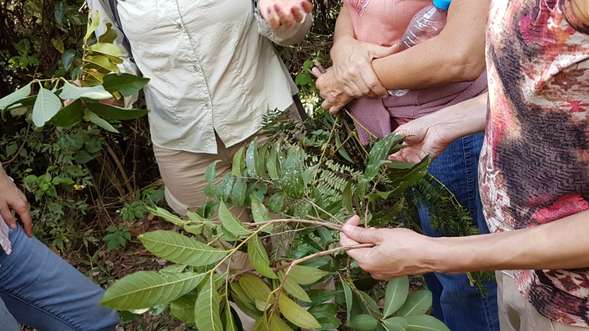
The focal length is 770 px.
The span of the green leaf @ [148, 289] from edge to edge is 0.06 m.
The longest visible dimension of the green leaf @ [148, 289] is 0.18 m.
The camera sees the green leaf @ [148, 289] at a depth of 1.29 m.
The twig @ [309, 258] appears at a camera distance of 1.40 m.
